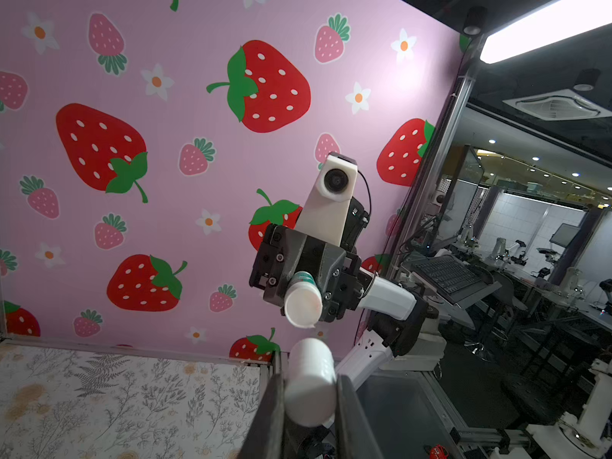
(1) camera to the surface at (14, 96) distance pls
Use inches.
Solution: approximately 22.1 inches
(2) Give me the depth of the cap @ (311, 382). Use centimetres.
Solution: approximately 7.8 centimetres
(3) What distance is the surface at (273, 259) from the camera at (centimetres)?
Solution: approximately 25.8 centimetres
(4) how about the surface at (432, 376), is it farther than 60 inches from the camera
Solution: no
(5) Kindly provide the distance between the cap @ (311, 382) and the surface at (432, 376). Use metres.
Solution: approximately 1.000 metres
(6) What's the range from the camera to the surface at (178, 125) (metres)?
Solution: approximately 0.601 metres
